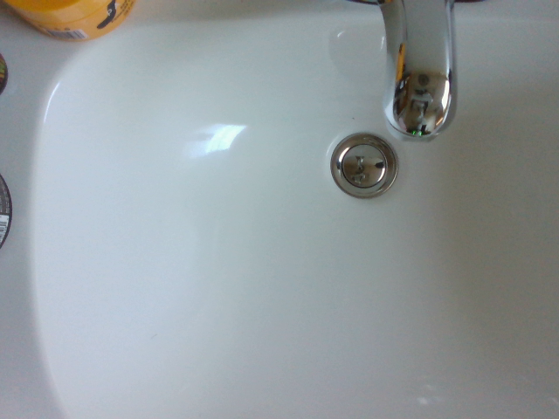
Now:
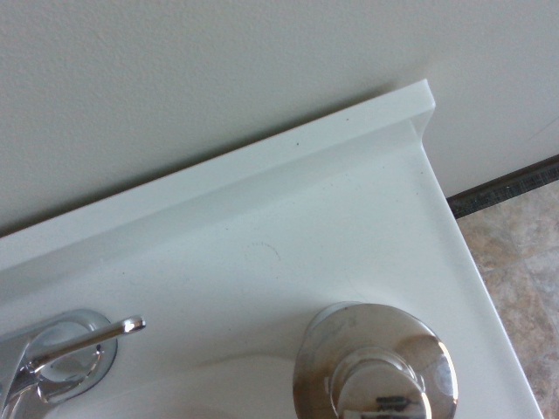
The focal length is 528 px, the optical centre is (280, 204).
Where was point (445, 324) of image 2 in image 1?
out of view
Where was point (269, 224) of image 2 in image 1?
out of view
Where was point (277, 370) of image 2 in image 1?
out of view
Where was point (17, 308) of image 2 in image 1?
out of view
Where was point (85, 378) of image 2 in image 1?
out of view
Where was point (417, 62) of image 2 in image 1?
out of view
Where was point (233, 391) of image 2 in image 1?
out of view
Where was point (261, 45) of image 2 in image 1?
out of view
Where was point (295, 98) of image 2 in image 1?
out of view
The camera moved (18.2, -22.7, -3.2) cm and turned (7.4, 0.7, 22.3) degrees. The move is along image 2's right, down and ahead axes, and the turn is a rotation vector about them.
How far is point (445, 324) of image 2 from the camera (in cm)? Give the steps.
In image 1: out of view, so can't triangulate
Depth ≈ 34.7 cm
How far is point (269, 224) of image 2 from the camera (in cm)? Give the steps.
In image 1: out of view, so can't triangulate
Depth ≈ 36.0 cm
